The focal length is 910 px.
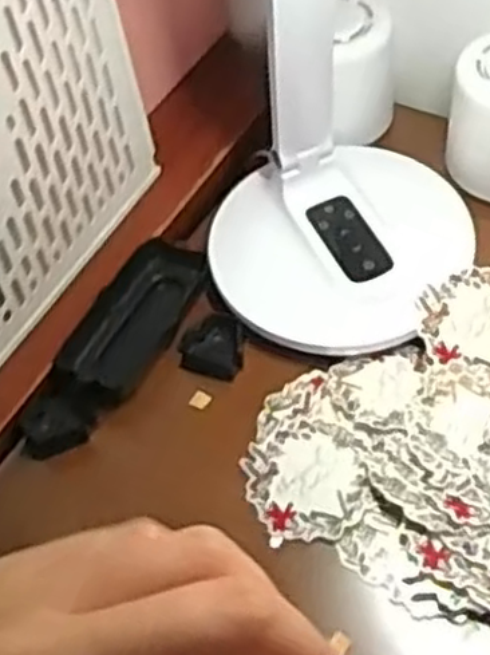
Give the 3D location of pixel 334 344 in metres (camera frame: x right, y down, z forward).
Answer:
(0.053, 0.010, 0.536)

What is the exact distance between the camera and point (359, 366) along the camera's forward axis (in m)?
0.541

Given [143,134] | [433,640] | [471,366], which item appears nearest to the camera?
[433,640]

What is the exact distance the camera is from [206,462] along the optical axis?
522 millimetres

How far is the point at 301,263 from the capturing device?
0.568 metres

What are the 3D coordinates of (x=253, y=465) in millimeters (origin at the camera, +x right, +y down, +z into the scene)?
(6, 76, 514)

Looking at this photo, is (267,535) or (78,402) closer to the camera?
(267,535)

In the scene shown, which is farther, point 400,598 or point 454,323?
point 454,323

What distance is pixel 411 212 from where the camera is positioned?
1.881 feet

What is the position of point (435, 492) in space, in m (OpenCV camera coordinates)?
(0.099, 0.085, 0.472)

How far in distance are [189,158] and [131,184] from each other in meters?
0.052

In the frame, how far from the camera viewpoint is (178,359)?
56.1 centimetres

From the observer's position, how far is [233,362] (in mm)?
557

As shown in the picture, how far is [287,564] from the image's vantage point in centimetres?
48.5

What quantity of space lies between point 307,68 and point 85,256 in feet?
0.626

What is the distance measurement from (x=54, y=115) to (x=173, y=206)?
0.133 metres

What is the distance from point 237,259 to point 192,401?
0.096 metres

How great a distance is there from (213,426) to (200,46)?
32.5 cm

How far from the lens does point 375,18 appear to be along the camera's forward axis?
0.604 m

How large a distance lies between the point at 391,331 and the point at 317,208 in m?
0.100

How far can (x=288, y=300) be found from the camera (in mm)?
554

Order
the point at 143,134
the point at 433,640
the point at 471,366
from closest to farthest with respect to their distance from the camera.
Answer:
the point at 433,640 < the point at 471,366 < the point at 143,134

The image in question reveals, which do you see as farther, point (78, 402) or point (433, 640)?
point (78, 402)
